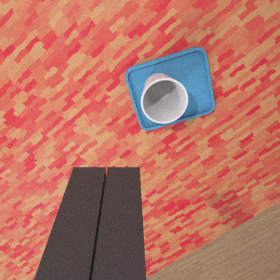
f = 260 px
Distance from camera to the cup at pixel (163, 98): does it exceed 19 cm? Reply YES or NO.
YES.
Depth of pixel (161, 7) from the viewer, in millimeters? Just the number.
390
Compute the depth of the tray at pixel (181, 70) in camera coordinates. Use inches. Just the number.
16.9
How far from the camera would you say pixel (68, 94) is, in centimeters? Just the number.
44.2
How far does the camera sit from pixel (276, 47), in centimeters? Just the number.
42.5
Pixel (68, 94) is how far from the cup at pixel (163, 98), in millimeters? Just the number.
162
